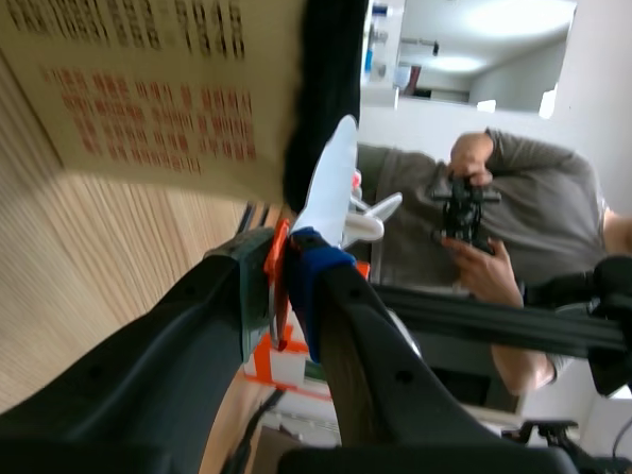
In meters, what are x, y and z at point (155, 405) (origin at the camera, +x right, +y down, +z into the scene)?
(-0.024, 0.026, 0.063)

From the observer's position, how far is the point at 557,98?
7.194 ft

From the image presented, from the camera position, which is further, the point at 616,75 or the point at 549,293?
the point at 616,75

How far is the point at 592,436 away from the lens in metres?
2.485

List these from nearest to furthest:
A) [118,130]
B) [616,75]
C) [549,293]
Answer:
[118,130]
[549,293]
[616,75]

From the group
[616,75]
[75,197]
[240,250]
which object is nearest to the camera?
[240,250]

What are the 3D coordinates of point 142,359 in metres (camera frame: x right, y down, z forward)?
(-0.027, 0.019, 0.065)

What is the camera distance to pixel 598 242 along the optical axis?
998 millimetres

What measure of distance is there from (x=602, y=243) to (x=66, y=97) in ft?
3.862

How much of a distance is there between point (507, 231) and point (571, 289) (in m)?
0.193

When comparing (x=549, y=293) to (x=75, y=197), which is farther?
(x=549, y=293)

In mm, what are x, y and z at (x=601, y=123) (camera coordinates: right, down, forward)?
(1544, -612, 2185)

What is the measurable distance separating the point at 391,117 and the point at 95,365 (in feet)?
8.080

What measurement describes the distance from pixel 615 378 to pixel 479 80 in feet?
7.048

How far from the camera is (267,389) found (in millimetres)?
704

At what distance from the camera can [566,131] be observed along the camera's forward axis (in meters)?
2.227

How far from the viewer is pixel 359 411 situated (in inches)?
2.65

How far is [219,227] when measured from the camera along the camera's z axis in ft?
1.213

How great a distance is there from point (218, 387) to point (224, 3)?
9.3 centimetres

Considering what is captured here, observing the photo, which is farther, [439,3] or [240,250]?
[439,3]

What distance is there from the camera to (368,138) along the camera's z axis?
2.425 metres

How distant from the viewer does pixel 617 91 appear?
213.0 centimetres

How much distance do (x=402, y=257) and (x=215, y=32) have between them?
93.5 cm
